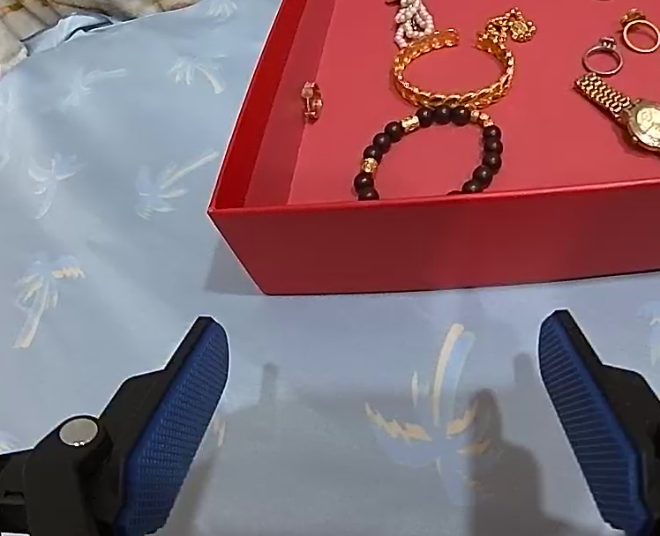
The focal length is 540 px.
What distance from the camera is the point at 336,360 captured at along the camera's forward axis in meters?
0.175

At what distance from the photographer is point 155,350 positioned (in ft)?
0.628

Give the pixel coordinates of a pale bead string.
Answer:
(411, 5)

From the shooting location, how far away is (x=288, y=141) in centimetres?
22.9

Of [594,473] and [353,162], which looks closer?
[594,473]

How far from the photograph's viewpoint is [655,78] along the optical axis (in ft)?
0.683

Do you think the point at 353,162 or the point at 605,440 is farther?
the point at 353,162

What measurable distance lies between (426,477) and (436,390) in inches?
1.12

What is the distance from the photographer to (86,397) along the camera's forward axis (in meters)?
0.183

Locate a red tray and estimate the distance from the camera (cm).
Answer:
(557, 243), 15.2 cm

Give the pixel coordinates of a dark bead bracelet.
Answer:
[433, 155]

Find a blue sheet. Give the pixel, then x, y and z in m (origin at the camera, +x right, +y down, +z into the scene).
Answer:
(27, 274), at (-0.145, 0.009, 0.233)

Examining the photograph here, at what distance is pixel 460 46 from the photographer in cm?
25.5

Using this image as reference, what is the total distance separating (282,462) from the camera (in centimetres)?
15.5

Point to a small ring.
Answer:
(311,100)

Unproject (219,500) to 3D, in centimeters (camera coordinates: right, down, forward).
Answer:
(-3.3, 7.0, 15.0)

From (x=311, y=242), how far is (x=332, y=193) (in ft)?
0.193

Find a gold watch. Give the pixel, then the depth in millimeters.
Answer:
[645, 124], 185 millimeters

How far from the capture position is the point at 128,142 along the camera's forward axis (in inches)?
11.04

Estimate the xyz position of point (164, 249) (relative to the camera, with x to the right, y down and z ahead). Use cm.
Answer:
(-7.1, -0.7, 22.6)

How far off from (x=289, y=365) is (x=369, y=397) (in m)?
0.029

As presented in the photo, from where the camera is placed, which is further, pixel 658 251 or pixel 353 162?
pixel 353 162

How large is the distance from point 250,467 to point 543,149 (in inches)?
6.39
